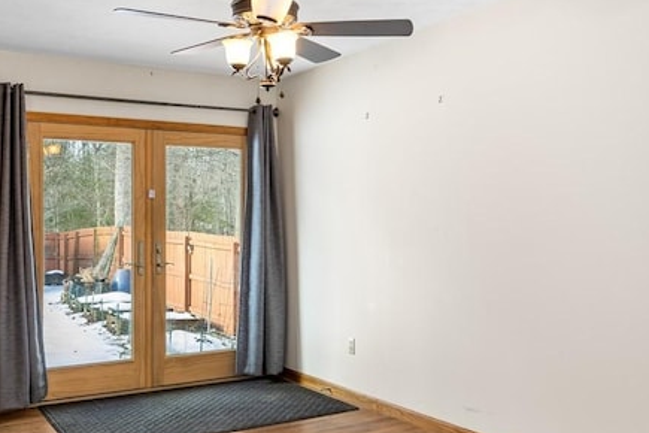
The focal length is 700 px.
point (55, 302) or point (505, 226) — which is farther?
point (55, 302)

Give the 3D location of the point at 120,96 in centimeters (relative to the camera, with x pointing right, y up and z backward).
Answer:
(-159, 93, -547)

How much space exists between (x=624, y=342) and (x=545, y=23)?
1.72 meters

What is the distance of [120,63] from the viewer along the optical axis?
17.9ft

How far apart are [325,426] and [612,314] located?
2028 mm

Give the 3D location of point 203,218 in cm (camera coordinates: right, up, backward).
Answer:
(-101, -2, -588)

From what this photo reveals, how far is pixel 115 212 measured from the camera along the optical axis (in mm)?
5473

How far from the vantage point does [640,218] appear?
11.1ft

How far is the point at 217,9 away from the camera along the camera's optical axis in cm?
418

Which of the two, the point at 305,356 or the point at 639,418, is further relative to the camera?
the point at 305,356

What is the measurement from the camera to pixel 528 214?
3.91 m

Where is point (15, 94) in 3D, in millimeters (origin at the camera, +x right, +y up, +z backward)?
(-2164, 851, -4909)

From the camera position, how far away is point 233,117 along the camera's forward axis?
6022mm

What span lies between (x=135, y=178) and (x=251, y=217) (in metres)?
1.00

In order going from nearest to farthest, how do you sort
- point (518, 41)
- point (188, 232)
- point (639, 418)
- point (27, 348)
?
1. point (639, 418)
2. point (518, 41)
3. point (27, 348)
4. point (188, 232)

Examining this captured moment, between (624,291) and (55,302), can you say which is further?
(55,302)

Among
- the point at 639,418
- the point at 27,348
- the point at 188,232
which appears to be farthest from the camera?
the point at 188,232

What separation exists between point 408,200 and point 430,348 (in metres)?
0.99

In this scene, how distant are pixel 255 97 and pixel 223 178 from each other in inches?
30.1

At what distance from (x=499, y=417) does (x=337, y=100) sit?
2.66 meters

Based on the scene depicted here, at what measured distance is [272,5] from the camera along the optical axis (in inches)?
112

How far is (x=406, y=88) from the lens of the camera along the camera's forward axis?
4.80 meters

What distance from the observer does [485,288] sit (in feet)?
13.7
